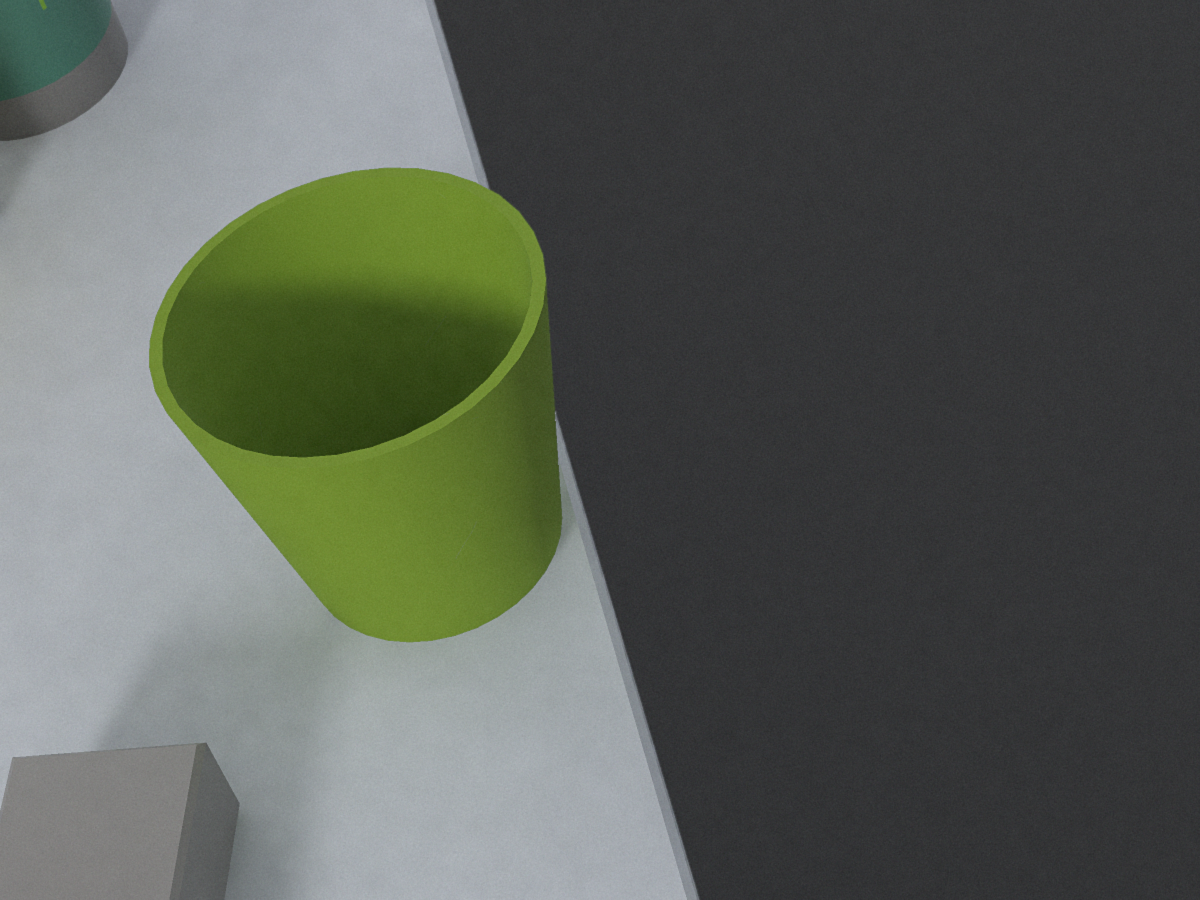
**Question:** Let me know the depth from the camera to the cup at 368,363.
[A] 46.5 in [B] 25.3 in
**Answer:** [B] 25.3 in

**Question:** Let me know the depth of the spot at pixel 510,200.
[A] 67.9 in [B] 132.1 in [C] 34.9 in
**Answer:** [A] 67.9 in

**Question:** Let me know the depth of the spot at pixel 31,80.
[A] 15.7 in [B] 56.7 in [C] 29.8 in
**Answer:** [C] 29.8 in

